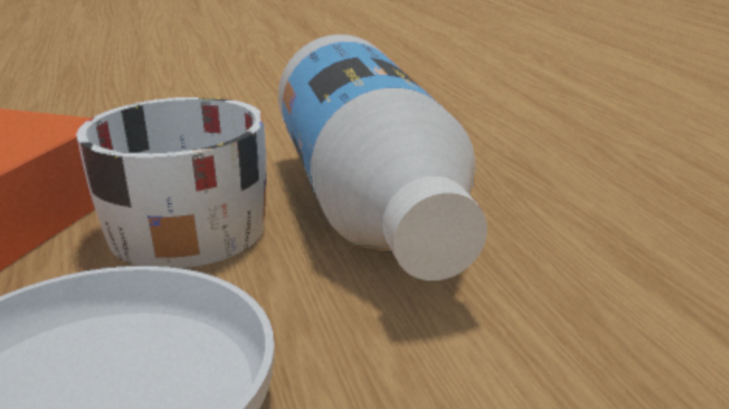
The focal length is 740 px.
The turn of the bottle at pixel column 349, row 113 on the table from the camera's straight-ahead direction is 13 degrees.
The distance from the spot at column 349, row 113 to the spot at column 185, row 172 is 2.4 in.
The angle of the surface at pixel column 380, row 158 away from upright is 46 degrees.
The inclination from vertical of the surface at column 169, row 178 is 1 degree.
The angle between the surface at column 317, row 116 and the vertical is 35 degrees.
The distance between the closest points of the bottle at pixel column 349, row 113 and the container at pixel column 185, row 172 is 0.6 in.
